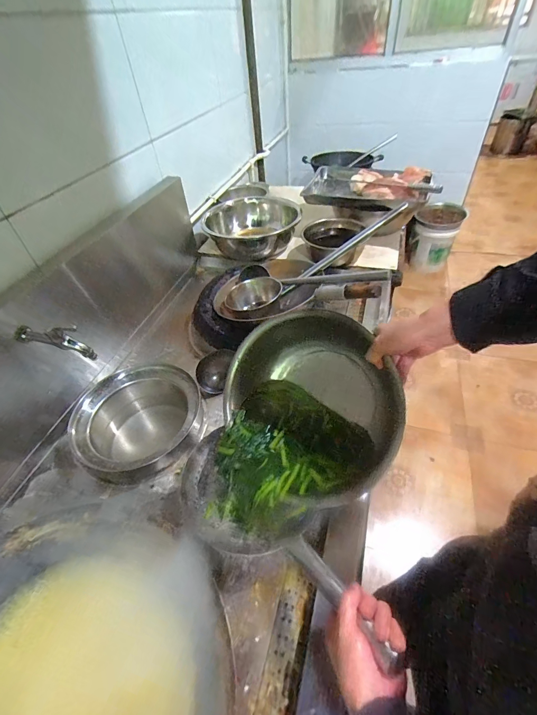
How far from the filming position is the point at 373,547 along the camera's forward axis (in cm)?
132.0

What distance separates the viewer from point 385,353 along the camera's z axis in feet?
1.662

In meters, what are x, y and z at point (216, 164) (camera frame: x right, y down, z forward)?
(-0.275, -1.030, 1.776)

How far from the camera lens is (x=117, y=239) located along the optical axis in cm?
124.7

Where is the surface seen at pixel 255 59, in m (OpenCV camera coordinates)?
(-0.070, -1.558, 1.740)

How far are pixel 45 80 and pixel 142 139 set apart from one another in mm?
288

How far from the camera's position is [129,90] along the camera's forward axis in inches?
40.89

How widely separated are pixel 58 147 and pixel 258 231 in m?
0.736

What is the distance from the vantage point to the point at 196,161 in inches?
66.64

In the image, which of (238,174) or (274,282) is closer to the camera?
(274,282)

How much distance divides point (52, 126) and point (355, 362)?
3.723ft

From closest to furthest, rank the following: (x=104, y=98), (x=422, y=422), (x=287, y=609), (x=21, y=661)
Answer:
1. (x=21, y=661)
2. (x=287, y=609)
3. (x=104, y=98)
4. (x=422, y=422)

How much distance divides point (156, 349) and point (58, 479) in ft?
1.499

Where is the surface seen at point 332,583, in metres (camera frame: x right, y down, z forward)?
(0.091, 0.321, 0.474)

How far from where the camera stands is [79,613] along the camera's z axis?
1.566 ft

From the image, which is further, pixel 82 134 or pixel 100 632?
pixel 82 134

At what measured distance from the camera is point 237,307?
3.296 feet

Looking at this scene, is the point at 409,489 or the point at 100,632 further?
the point at 409,489

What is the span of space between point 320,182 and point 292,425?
1190mm

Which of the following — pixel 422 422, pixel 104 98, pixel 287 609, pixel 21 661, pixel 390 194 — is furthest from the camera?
pixel 422 422

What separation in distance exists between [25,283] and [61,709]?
799 millimetres

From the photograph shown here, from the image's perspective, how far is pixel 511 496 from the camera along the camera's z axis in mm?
1356

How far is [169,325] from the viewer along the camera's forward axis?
1.126 meters
